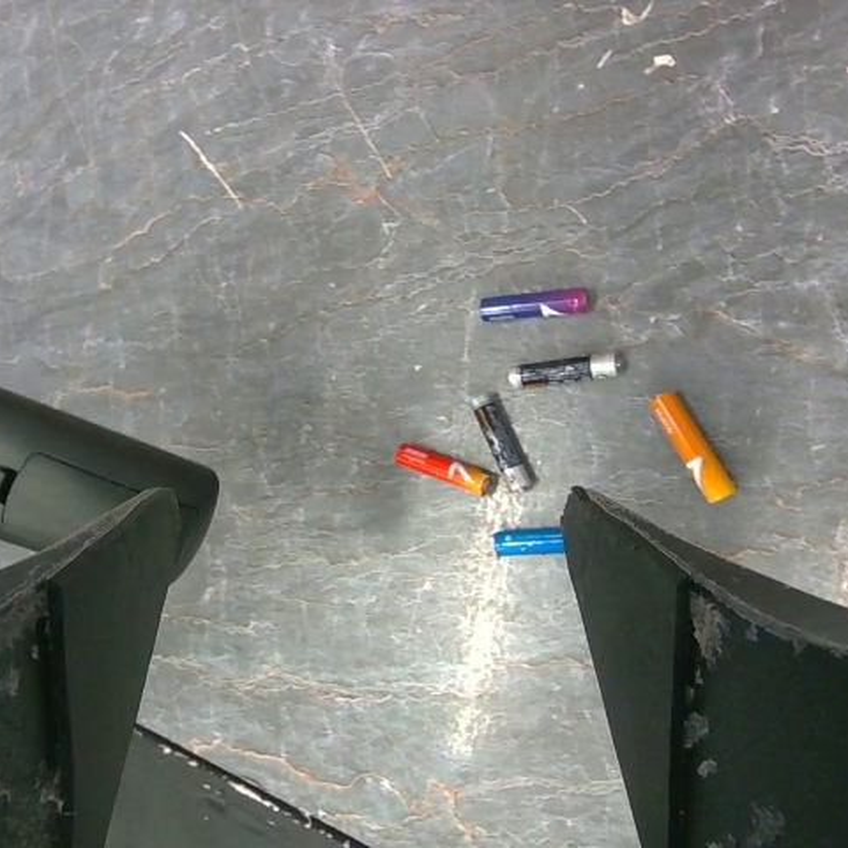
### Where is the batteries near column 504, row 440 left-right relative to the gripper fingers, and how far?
right: 2.2 in

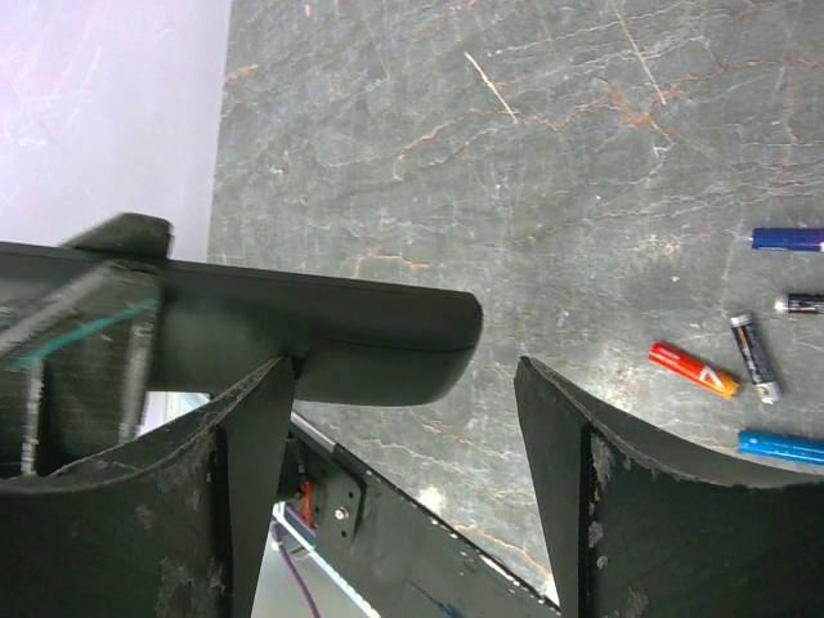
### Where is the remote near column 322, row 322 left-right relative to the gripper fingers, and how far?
left: 0.9 in

